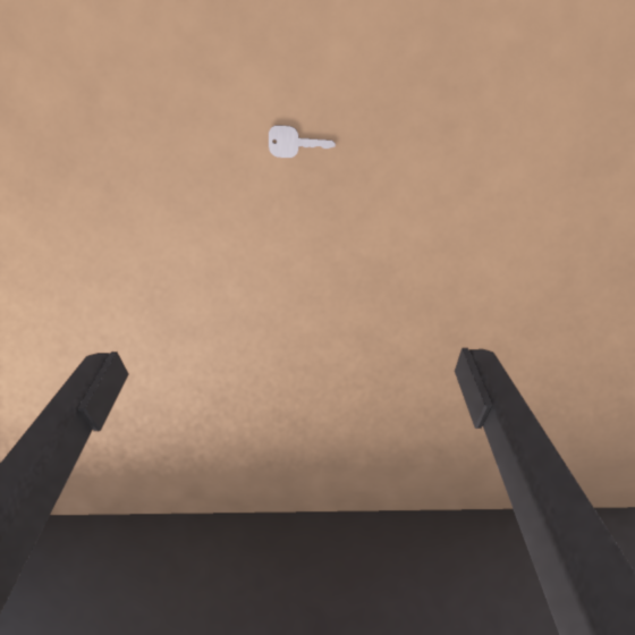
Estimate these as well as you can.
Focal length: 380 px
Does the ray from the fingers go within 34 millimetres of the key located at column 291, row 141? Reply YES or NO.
YES

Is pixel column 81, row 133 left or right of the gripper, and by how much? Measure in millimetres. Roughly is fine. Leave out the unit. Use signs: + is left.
195

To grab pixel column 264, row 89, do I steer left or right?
left

